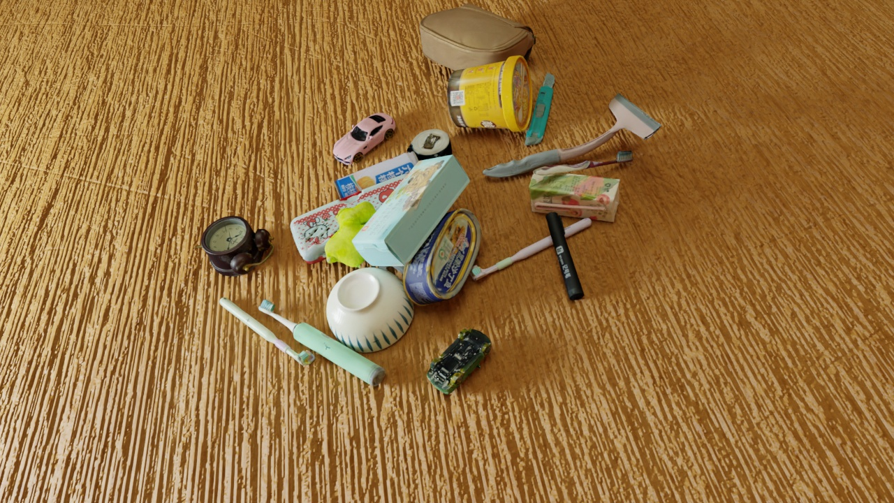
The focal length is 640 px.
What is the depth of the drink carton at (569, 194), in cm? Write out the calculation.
Opposite edges: (529, 189), (619, 200)
Actual size across the view ≈ 13.0 cm
Size in the image = sqrt((619 - 529)^2 + (200 - 189)^2) = 91 px
Depth = focal length * actual size / size in the image = 640 * 13.0 / 91 = 91.4 cm
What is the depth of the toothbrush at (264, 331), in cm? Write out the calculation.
Opposite edges: (218, 302), (312, 362)
Actual size across the view ≈ 15.4 cm
Size in the image = sqrt((312 - 218)^2 + (362 - 302)^2) = 112 px
Depth = focal length * actual size / size in the image = 640 * 15.4 / 112 = 88.0 cm
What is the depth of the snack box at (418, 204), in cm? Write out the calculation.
Opposite edges: (455, 156), (369, 264)
Actual size across the view ≈ 18.7 cm
Size in the image = sqrt((455 - 369)^2 + (264 - 156)^2) = 138 px
Depth = focal length * actual size / size in the image = 640 * 18.7 / 138 = 86.7 cm
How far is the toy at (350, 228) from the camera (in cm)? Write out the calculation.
Opposite edges: (364, 201), (349, 267)
Actual size across the view ≈ 9.4 cm
Size in the image = sqrt((364 - 349)^2 + (267 - 201)^2) = 68 px
Depth = focal length * actual size / size in the image = 640 * 9.4 / 68 = 88.5 cm
